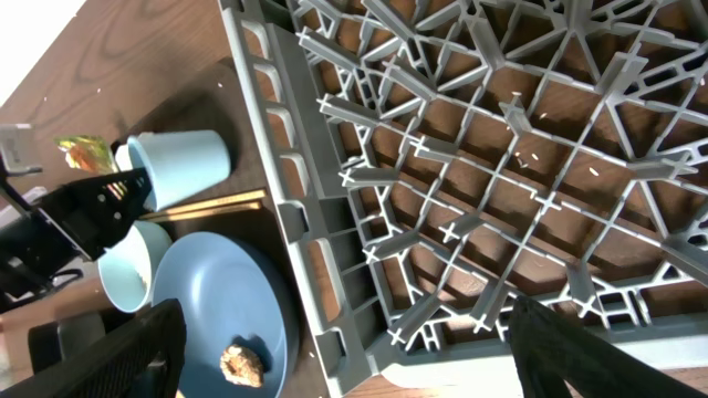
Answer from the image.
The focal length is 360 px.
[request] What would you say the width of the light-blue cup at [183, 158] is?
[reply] Approximately 3.3 inches.
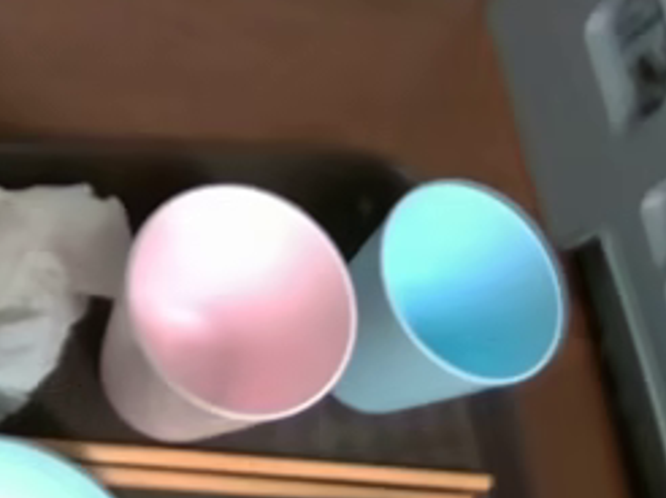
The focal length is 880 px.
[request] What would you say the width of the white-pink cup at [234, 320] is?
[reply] Approximately 3.0 inches.
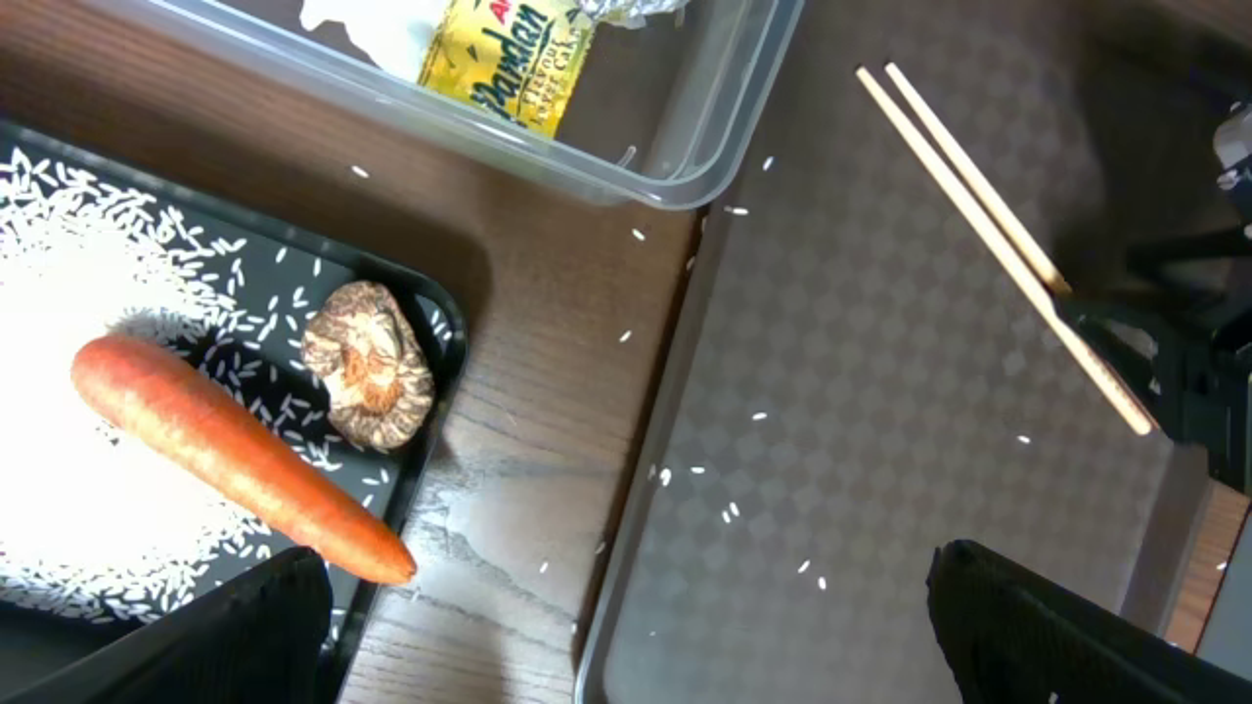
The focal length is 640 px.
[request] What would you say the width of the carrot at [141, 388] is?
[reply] Approximately 1.0 inches.
